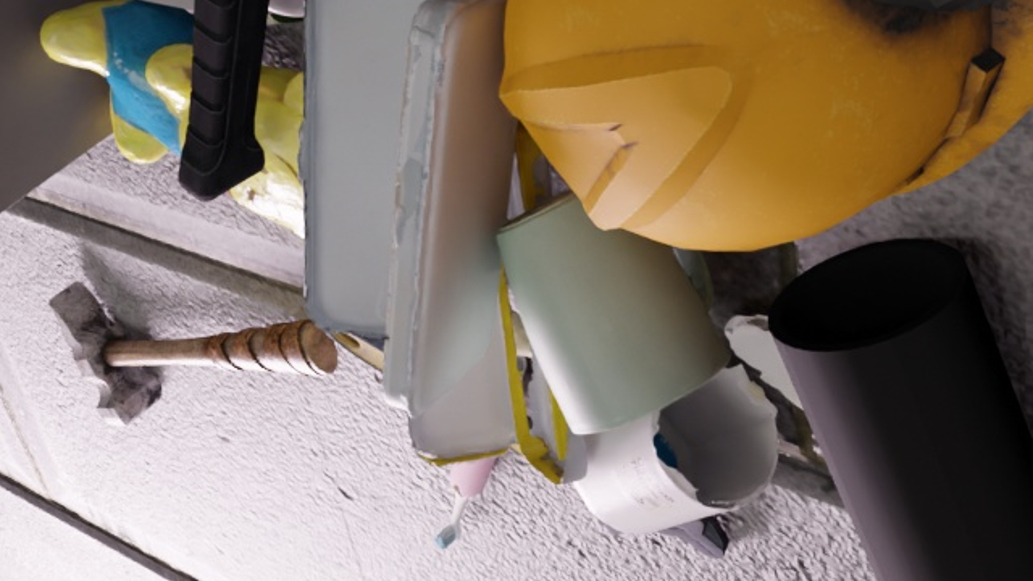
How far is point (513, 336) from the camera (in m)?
0.765
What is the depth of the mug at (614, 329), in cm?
71.3
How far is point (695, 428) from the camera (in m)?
0.718
